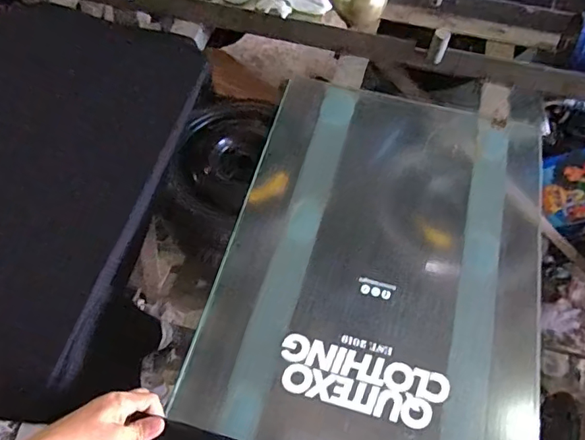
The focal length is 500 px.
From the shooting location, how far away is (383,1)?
0.90m

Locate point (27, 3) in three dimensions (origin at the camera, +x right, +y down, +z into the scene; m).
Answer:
(-0.542, -0.440, 1.023)

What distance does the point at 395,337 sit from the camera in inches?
24.28

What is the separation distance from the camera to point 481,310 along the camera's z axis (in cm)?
64.9

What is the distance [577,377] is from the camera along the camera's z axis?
1.52m

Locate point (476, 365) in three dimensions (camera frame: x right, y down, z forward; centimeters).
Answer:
(22.1, 17.5, 60.6)

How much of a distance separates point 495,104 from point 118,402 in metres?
0.72

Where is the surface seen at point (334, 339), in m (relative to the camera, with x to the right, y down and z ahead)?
(0.051, 0.146, 0.611)

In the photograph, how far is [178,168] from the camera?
1403mm

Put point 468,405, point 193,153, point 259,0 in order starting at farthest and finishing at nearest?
point 193,153
point 259,0
point 468,405

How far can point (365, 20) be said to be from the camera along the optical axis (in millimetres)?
917

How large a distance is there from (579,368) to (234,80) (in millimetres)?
1448

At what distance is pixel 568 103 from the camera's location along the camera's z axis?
4.525ft

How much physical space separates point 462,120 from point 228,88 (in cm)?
111.1

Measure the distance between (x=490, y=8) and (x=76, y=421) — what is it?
54.10 inches

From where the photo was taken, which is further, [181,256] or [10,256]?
[10,256]

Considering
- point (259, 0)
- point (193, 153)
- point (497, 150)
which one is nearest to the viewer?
point (497, 150)

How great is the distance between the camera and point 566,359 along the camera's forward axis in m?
1.53

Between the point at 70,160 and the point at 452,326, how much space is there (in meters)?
0.90

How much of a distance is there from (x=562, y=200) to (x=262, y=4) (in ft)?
3.39

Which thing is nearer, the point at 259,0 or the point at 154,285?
the point at 259,0

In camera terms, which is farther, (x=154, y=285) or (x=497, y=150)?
(x=154, y=285)

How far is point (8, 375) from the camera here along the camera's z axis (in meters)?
1.65
